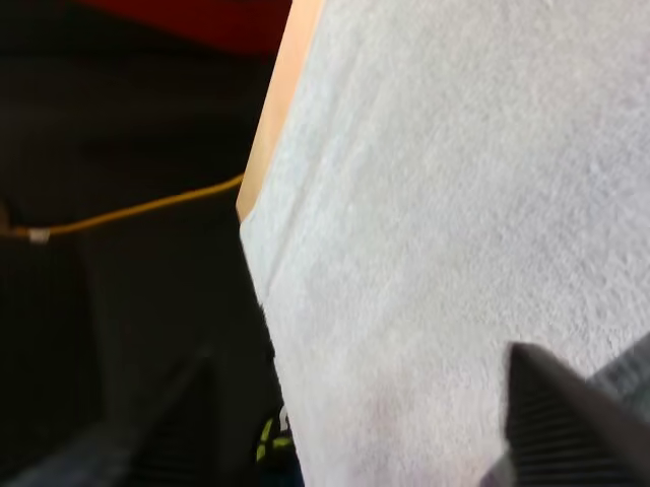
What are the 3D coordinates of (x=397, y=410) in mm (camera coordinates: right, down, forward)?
(47, 113, 446)

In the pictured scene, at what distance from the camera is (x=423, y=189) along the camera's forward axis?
0.378m

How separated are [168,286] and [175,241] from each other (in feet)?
0.285

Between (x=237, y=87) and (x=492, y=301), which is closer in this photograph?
(x=492, y=301)

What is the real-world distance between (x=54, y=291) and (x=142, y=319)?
159 millimetres

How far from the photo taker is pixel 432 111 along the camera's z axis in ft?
1.178

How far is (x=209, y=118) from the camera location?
4.090 ft

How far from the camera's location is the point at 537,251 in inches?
11.49

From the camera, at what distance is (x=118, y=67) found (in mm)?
1180

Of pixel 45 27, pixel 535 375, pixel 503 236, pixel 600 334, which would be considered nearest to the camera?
pixel 535 375

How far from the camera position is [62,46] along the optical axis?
1.127m

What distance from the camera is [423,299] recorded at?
0.394 metres

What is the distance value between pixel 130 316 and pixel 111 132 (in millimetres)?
346

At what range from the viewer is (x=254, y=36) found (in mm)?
1239

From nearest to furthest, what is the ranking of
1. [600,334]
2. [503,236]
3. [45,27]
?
[600,334] → [503,236] → [45,27]

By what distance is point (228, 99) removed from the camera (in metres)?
1.263

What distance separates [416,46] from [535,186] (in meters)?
0.128

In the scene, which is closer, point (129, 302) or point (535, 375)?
point (535, 375)

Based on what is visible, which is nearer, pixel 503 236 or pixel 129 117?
pixel 503 236

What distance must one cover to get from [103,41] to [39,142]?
21.8cm

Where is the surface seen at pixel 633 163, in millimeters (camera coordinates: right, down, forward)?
(114, -34, 237)

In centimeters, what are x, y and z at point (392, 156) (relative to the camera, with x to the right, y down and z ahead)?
(4.0, -6.4, 40.8)

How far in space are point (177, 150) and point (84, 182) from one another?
0.184 meters
